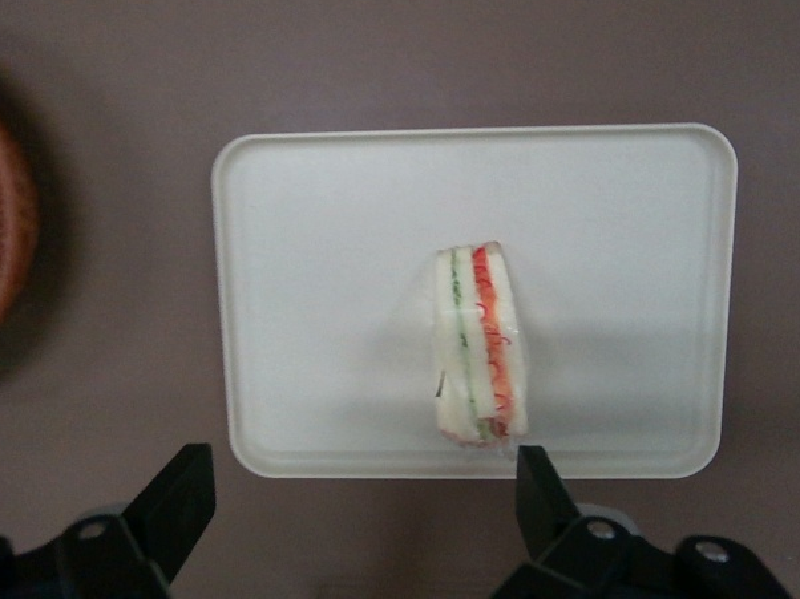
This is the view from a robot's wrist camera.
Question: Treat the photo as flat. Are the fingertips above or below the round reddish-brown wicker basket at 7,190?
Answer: The fingertips appear below the round reddish-brown wicker basket at 7,190 in the photo.

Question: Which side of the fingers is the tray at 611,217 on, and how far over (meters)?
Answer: The side offset from the fingertips to the tray at 611,217 works out to 0.161 meters right.

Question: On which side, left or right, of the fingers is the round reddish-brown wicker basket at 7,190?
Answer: To center on the round reddish-brown wicker basket at 7,190, the arm must translate left.

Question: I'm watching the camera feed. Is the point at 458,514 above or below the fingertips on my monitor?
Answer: The point at 458,514 appears below the fingertips in the 2D image.

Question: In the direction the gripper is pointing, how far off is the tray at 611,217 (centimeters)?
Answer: The remaining forward travel before the fingers are even with the tray at 611,217 is 22.1 centimeters.

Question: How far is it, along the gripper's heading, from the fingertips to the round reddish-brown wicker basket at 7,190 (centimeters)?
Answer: The forward offset of the round reddish-brown wicker basket at 7,190 from the gripper's fingertips along the gripper's axis is 19.5 centimeters.

